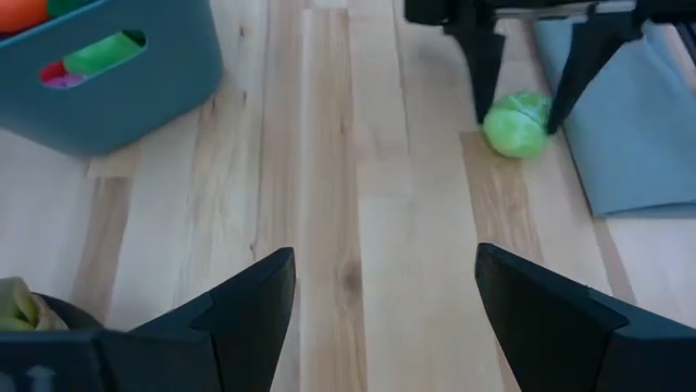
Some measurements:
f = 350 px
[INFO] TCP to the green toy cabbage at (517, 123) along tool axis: 7 in
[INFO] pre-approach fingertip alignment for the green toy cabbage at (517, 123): 4 in to the right / 1 in up
